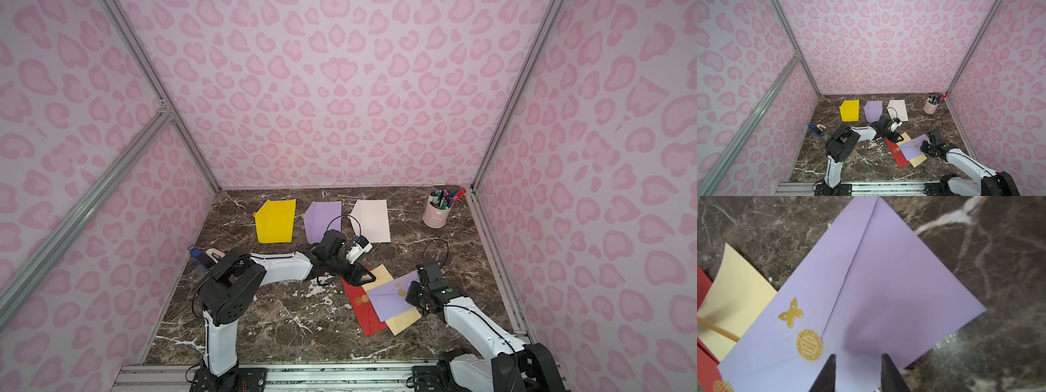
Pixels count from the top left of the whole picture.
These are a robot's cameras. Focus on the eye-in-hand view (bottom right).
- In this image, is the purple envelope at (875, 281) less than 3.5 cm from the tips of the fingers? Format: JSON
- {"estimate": false}
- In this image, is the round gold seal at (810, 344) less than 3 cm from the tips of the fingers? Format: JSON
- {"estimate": false}
